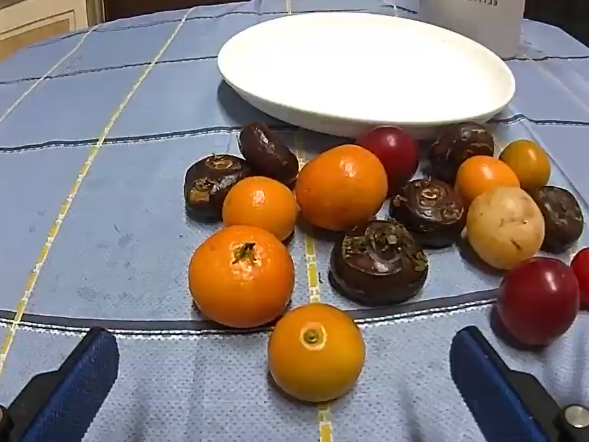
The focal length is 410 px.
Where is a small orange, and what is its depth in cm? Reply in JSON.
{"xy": [317, 352], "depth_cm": 13.0}
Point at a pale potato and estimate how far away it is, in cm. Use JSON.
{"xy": [504, 225], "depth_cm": 17.3}
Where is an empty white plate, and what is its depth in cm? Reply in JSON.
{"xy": [365, 72], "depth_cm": 35.7}
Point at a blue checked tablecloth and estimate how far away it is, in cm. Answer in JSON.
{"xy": [26, 181], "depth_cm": 26.7}
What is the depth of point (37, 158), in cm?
28.9
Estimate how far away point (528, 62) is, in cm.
41.6
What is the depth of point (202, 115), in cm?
31.8
